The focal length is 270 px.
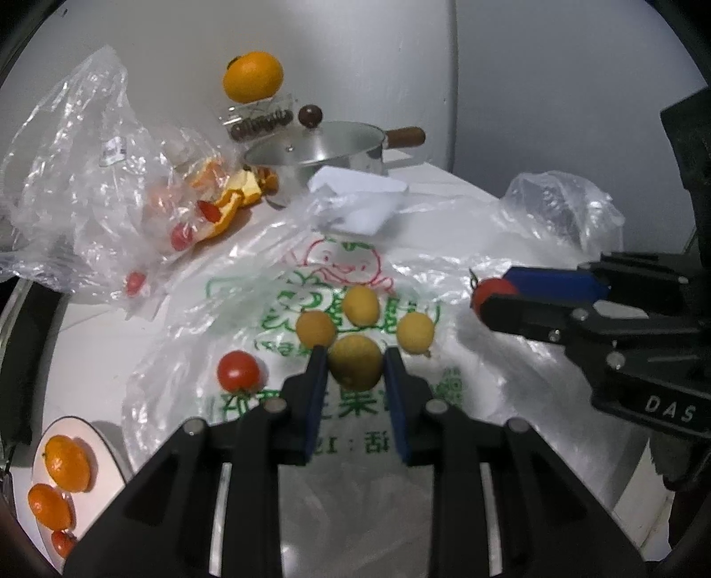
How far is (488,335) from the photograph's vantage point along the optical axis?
0.166 metres

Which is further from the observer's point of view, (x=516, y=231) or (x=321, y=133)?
(x=321, y=133)

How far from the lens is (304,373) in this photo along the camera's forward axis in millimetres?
100

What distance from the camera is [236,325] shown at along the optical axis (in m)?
0.171

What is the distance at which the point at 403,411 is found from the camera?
8.1 centimetres

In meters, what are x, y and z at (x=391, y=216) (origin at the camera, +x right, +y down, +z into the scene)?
(0.025, -0.048, 0.181)

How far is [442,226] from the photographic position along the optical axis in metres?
0.166

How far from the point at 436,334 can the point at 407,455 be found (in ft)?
0.367

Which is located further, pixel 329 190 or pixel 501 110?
pixel 501 110

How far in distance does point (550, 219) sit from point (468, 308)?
9.0 cm

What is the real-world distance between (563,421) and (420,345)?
110 millimetres

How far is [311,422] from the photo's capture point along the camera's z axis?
79mm

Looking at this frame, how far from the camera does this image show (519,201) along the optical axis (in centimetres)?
15.1

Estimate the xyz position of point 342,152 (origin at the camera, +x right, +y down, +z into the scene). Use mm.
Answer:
(-13, -151, 278)

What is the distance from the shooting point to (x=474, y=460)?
0.178ft

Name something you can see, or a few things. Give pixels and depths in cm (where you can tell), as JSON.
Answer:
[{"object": "steel pot", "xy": [329, 151], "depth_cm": 27.4}, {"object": "crumpled clear bag", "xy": [89, 169]}, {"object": "small yellow-brown round fruit", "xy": [356, 363], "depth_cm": 11.4}, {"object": "orange", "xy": [252, 76], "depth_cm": 29.0}, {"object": "white plate", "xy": [105, 449]}, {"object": "loose cherry tomato", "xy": [238, 371], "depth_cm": 14.2}]

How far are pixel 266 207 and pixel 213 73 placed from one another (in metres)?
0.332

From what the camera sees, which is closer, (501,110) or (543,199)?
(543,199)
